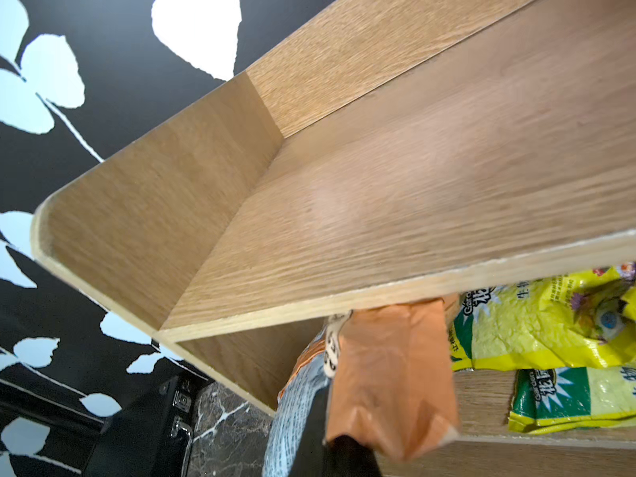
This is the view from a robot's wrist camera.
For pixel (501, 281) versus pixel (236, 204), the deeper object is pixel (236, 204).
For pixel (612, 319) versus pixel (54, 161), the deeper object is pixel (54, 161).
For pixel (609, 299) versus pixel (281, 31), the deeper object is pixel (281, 31).
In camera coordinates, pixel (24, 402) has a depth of 0.582 meters.
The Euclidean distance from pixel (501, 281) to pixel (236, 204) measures 0.204 meters.
